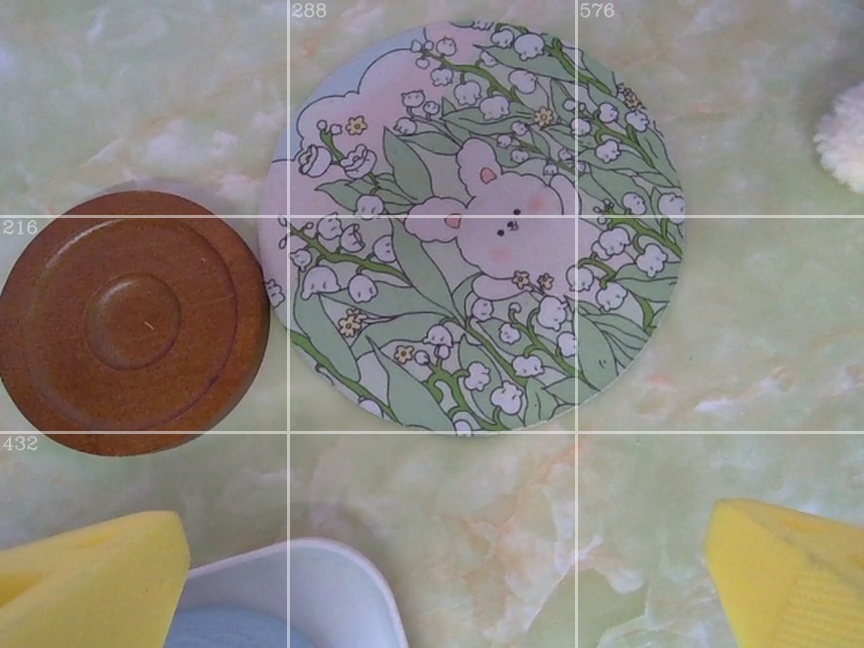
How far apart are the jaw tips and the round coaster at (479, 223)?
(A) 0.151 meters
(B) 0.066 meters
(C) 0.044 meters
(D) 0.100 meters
(A) 0.151 meters
